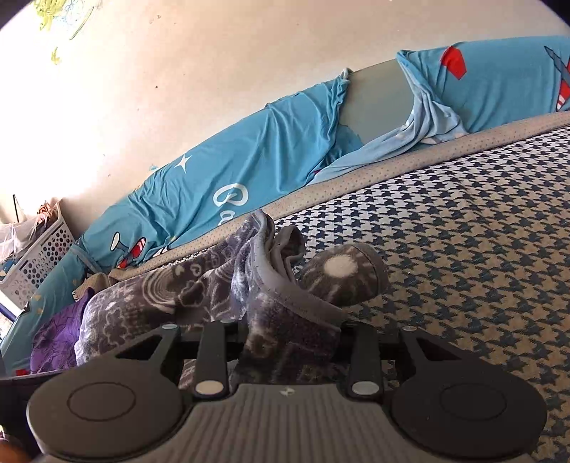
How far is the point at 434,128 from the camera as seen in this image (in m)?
0.339

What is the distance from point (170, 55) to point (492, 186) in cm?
63.0

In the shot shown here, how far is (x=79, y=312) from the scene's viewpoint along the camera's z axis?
0.422 m

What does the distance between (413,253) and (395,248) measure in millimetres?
23

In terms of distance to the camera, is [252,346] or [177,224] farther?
[177,224]

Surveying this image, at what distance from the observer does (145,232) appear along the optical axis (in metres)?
0.587

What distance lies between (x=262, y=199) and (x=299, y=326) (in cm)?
40.6

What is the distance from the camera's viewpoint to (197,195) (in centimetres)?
51.2

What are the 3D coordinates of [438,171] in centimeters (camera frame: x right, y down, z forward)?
(21.8, -10.9, 32.7)

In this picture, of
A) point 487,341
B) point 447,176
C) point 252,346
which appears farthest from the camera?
point 447,176

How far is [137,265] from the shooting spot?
61.9 centimetres

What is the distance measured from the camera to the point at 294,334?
0.092 meters

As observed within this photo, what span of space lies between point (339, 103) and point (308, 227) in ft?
0.676

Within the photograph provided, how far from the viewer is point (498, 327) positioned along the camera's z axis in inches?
6.17

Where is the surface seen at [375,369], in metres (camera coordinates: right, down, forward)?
(0.024, 0.033, 0.064)

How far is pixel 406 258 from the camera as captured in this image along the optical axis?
260 millimetres

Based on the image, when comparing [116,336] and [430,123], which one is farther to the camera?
[430,123]

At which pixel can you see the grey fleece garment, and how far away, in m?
[285,305], 0.093 m

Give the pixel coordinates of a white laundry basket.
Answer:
(39,255)
